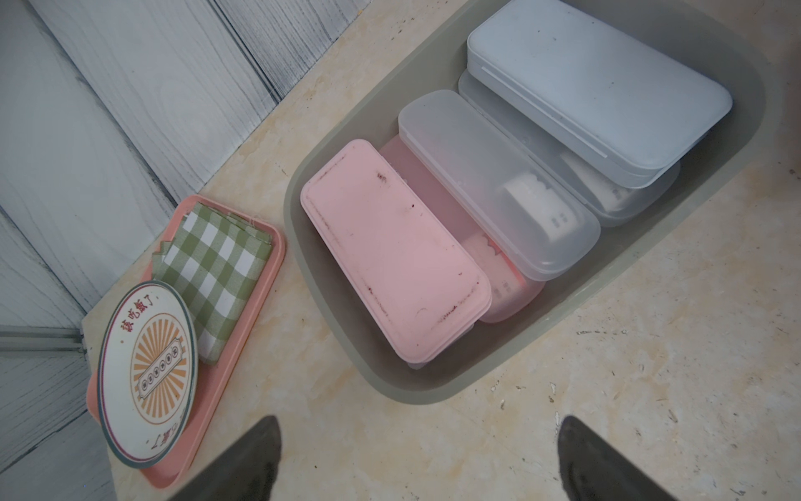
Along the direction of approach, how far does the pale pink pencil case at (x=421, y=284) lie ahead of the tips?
12.9 cm
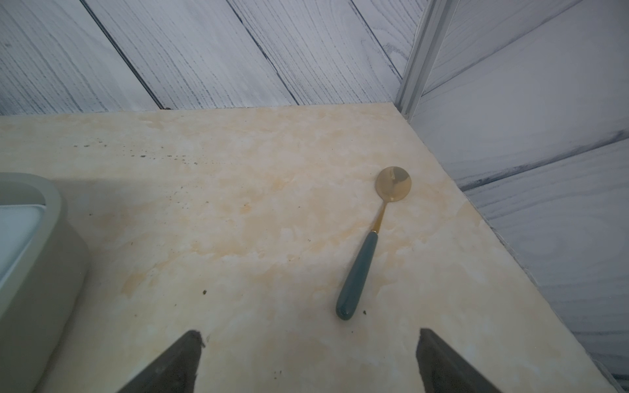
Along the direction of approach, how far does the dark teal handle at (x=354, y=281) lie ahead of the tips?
7.7 cm
